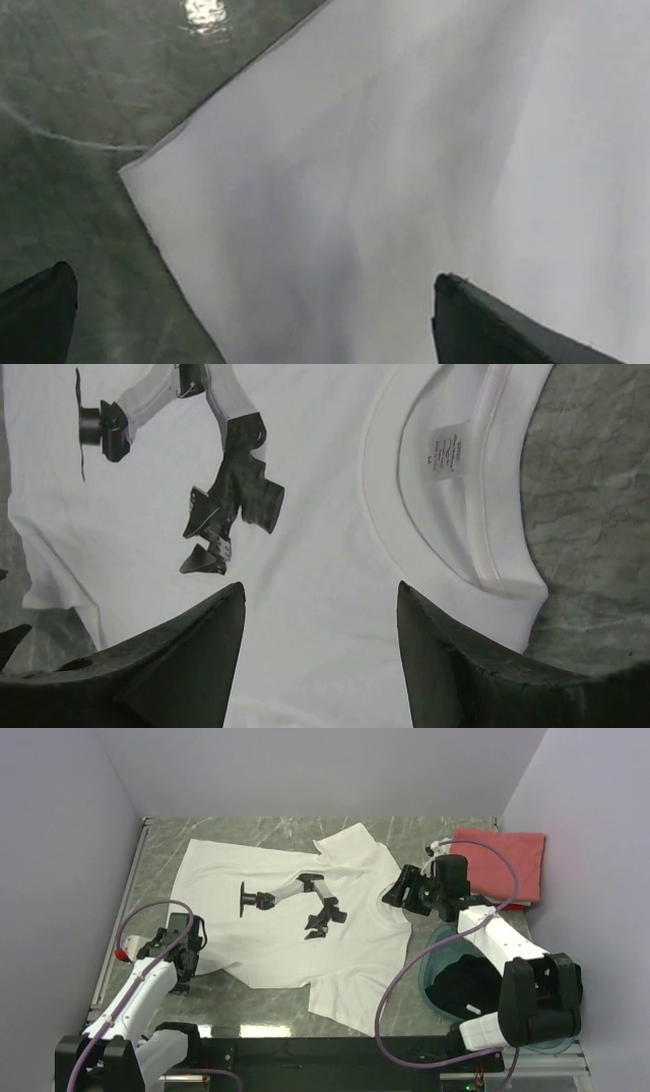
> Would you need to slide right to line up with the white cloth located at (545,137)? Write 1 for yes and 0 for no.
1
> What's the remaining forward stroke to the white cloth located at (545,137) (millimetres)?
65 millimeters.
